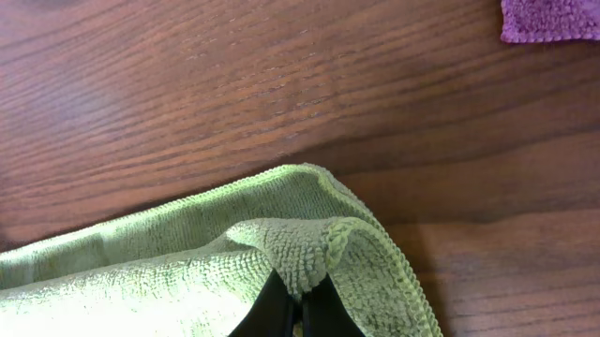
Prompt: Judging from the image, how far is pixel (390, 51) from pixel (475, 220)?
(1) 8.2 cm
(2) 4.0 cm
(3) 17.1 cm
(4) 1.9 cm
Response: 1

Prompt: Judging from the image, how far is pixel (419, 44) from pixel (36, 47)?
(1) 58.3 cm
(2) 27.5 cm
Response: 2

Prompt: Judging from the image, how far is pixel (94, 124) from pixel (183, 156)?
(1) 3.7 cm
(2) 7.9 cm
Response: 2

